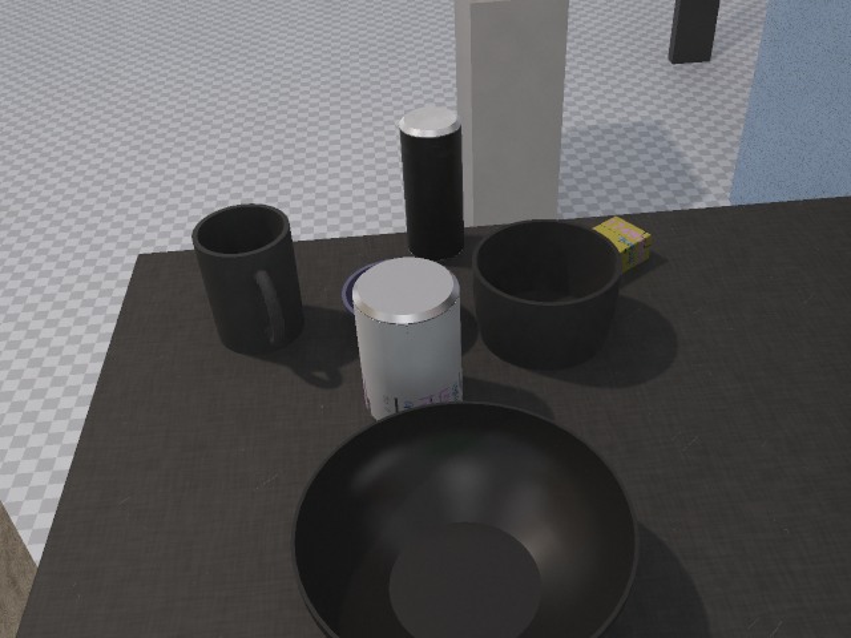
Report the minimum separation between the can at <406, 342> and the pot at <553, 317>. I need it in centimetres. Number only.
3.8

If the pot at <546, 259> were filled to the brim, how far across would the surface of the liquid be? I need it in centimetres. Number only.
10.9

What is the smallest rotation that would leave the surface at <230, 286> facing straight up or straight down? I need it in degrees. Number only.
89

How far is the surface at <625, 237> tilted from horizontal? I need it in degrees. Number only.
0

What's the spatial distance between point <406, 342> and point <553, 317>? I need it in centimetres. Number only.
12.5

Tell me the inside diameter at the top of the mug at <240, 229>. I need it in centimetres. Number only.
6.8

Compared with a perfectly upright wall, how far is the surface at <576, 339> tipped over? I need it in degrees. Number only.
5

